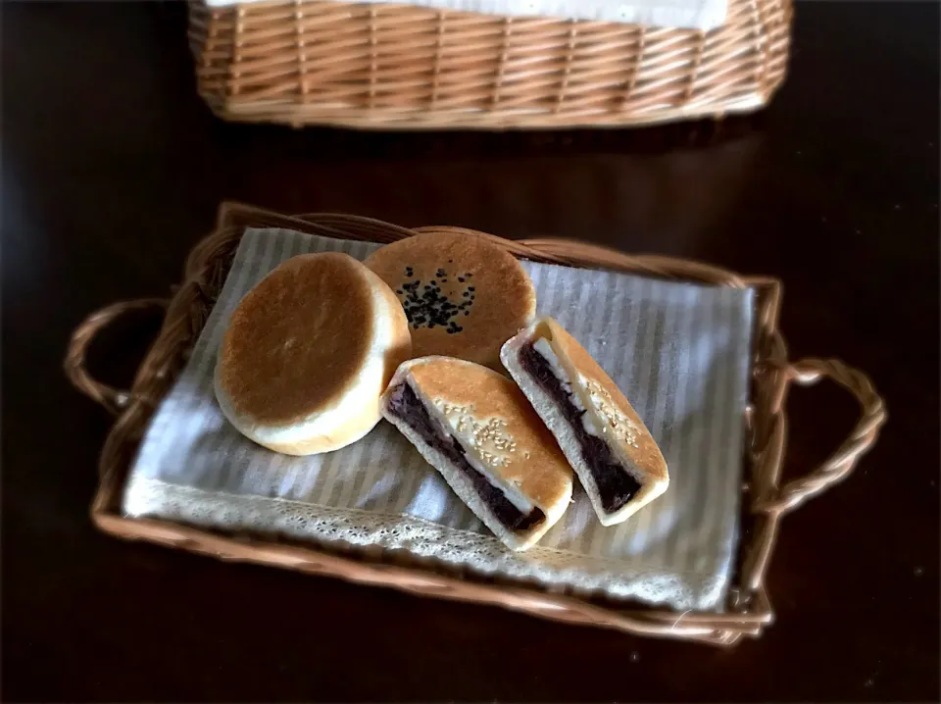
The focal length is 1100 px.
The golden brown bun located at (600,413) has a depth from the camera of 40 cm.
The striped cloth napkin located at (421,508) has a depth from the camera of 41 cm.
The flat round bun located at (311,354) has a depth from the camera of 42 cm.
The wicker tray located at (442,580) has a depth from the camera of 39 cm.
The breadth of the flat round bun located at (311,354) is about 8 cm.
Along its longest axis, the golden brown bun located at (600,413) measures 8 cm.
